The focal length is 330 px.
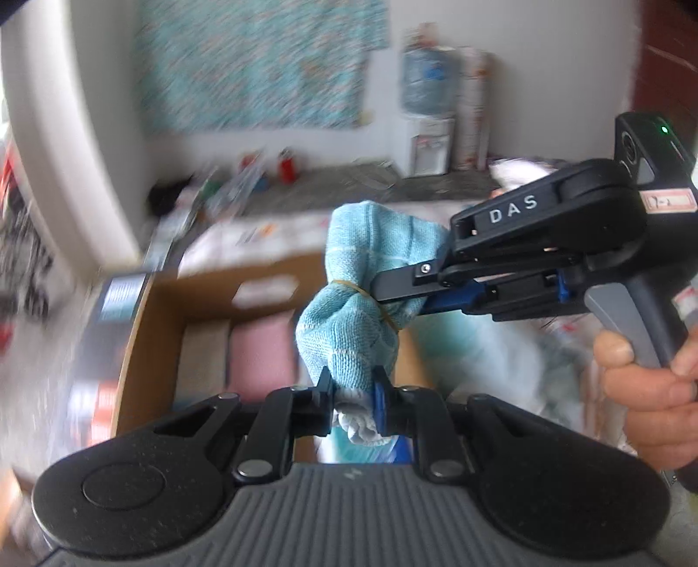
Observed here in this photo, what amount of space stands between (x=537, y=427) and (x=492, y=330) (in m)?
0.213

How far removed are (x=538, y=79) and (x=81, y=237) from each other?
287.4cm

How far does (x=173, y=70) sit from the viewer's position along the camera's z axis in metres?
1.209

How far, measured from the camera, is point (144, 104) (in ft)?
4.277

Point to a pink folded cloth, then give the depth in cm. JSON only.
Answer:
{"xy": [262, 358], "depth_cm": 34.0}

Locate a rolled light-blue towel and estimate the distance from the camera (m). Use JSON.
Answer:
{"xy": [354, 323], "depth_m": 0.143}

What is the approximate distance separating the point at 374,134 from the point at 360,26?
67.5cm

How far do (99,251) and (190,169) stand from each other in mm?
731

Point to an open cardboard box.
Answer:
(144, 332)

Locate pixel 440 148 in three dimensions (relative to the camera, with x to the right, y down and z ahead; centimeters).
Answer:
(48.3, -86.9, 163.4)

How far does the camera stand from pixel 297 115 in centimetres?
155.9

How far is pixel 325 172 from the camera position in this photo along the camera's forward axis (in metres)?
1.811

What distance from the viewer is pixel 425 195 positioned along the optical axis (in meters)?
1.606

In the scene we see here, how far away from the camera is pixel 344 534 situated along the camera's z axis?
4.4 centimetres

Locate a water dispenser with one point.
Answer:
[430, 131]

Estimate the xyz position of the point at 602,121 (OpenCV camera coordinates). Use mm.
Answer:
(1946, -1431, 1680)

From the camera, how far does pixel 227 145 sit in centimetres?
161.7

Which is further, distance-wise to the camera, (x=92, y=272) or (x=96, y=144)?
(x=92, y=272)

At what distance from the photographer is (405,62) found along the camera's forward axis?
130.8cm

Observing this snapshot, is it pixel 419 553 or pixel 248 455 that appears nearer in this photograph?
pixel 419 553

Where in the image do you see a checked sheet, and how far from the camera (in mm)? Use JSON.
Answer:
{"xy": [262, 236], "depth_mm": 565}

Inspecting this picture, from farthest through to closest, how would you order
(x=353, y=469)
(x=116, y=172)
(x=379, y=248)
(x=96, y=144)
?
(x=116, y=172)
(x=96, y=144)
(x=379, y=248)
(x=353, y=469)

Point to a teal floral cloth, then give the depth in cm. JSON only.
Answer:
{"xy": [262, 61], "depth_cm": 129.6}
